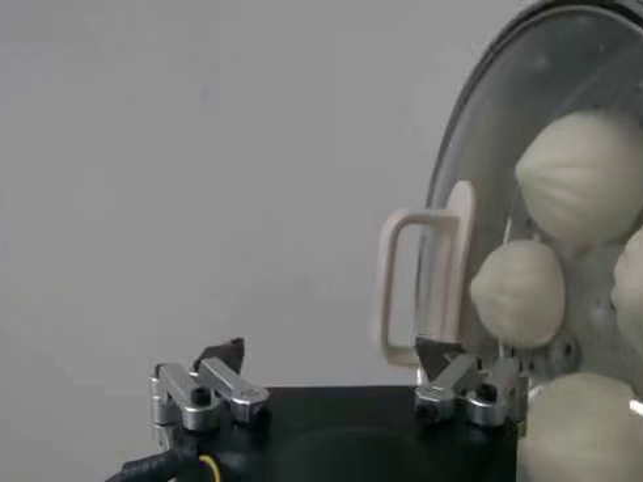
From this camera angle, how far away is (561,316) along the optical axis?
0.937 feet

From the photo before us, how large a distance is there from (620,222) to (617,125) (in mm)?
53

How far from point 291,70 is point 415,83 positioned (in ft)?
0.517

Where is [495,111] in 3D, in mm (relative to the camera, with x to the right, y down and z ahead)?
(122, -90, 305)

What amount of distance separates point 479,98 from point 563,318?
158mm

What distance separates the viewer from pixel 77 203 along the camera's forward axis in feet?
1.737

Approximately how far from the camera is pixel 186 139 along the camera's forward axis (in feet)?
1.753

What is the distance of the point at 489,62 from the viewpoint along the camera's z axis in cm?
27.0

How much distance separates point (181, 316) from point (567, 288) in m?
0.430

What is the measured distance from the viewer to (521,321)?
0.293 m

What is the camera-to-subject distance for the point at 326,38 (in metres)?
0.539

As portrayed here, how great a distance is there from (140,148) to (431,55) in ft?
1.260

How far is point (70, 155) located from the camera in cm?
52.7

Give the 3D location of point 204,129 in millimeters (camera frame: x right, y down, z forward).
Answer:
(-146, -140, 535)

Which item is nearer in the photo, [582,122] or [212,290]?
[582,122]

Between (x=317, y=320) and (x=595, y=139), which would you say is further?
(x=317, y=320)

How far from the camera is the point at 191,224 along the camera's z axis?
21.19 inches

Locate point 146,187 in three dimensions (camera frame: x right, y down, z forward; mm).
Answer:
(-221, -67, 534)

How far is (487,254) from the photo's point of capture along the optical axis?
0.344 m

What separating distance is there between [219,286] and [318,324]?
13.6 cm
